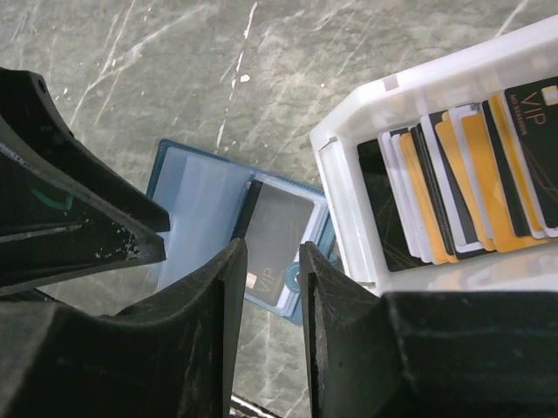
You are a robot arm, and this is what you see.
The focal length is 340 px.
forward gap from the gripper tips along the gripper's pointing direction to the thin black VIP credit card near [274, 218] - 8.4 cm.
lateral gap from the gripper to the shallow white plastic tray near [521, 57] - Right by 11.3 cm.
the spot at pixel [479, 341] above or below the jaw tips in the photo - Below.
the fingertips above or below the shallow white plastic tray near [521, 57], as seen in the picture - Below.
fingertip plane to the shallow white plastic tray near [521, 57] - 7.3 cm.
